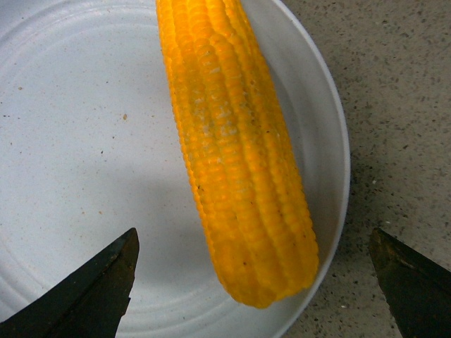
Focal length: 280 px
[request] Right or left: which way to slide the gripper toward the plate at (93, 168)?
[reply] left
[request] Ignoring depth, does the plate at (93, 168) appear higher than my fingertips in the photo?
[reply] yes
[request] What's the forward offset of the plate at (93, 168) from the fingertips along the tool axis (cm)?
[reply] approx. 5.8 centimetres
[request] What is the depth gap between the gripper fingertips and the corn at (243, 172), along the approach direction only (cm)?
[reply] approx. 1.8 centimetres
